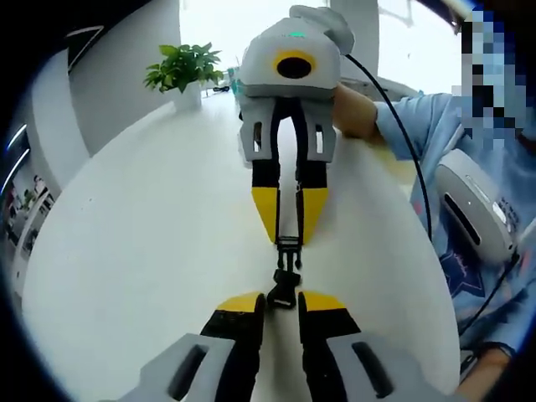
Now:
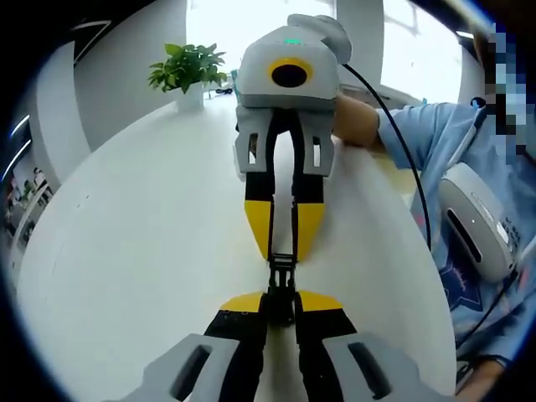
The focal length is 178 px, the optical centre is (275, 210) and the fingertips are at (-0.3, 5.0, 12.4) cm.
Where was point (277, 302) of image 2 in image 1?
[284, 284]
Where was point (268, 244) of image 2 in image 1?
[275, 228]
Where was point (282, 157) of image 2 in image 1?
[283, 149]
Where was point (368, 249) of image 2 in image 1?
[370, 237]
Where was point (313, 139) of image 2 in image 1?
[316, 127]
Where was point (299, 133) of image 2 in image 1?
[302, 121]
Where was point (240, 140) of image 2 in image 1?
[245, 128]
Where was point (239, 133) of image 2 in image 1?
[244, 122]
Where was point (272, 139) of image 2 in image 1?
[276, 127]
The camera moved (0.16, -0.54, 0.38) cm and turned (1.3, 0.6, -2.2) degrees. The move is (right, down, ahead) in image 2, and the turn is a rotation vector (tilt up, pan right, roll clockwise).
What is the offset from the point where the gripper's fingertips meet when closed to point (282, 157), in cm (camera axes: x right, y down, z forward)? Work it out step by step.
Same point in image 1: (283, 149)
Lens distortion: small
Without the rotation = (283, 149) rotated by (-1.3, -0.6, 2.2) degrees = (283, 154)
Shift in y = 154 - 157 = -3 px, too small to triangulate
Estimated depth: about 27.7 cm
Right of the camera: about 1.1 cm
Down from the camera: about -8.6 cm
Offset = (right, down, depth) - fingertips = (1.1, -8.6, 27.7) - (-0.3, 5.0, 12.4) = (1.4, -13.6, 15.3) cm
If I closed now, would that point be between the fingertips? no
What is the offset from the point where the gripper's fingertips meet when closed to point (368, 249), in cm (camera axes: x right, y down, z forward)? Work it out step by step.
Same point in image 1: (370, 237)
Lens distortion: too large to triangulate
Estimated depth: about 15.3 cm
Right of the camera: about 9.0 cm
Down from the camera: about 3.9 cm
Offset = (right, down, depth) - fingertips = (9.0, 3.9, 15.3) - (-0.3, 5.0, 12.4) = (9.3, -1.1, 2.9) cm
If I closed now, would that point be between the fingertips? no
